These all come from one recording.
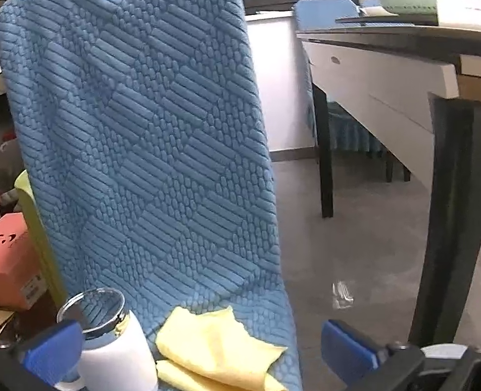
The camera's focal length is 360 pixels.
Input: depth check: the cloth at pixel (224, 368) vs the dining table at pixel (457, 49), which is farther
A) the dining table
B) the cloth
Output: B)
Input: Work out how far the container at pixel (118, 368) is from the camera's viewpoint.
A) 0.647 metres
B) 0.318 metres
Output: B)
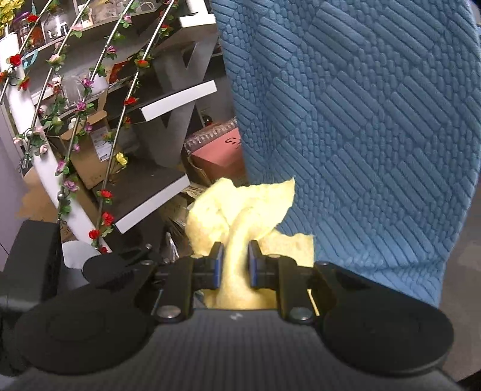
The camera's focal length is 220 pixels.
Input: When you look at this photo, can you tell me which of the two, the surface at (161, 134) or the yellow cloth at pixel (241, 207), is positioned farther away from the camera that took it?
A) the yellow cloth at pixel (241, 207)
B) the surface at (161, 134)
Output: B)
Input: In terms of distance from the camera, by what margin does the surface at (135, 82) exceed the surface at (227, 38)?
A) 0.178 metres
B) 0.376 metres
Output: A)
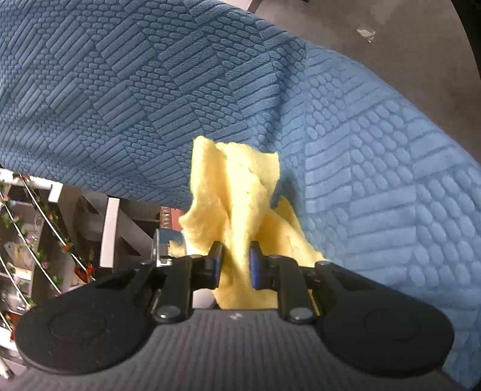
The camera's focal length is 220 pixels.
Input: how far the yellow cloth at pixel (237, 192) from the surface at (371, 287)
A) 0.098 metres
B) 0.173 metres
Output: A)
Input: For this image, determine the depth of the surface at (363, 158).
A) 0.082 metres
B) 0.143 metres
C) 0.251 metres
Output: B)
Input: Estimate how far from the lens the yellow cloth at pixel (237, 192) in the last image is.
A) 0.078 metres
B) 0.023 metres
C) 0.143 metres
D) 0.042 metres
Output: C)
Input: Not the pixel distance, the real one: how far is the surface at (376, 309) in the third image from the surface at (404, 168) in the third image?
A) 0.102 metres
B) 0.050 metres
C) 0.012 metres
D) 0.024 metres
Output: A)
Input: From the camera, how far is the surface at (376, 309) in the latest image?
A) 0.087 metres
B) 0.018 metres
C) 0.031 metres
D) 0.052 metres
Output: D)
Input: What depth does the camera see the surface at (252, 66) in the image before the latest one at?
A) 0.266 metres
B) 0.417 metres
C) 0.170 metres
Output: A)
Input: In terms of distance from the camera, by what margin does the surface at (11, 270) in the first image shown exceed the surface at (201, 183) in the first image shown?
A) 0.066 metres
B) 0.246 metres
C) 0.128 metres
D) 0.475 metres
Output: B)
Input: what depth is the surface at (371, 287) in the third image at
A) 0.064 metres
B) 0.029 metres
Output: A)
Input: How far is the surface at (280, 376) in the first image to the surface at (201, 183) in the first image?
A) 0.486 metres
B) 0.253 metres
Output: B)
